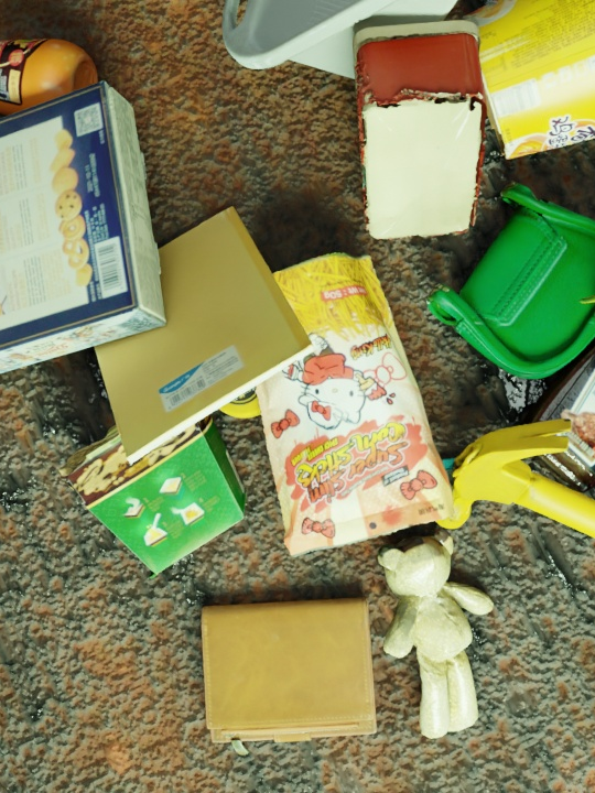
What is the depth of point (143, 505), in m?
0.707
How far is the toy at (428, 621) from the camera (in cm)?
76.9
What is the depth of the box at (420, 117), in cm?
71.4
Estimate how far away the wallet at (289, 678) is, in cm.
78.1
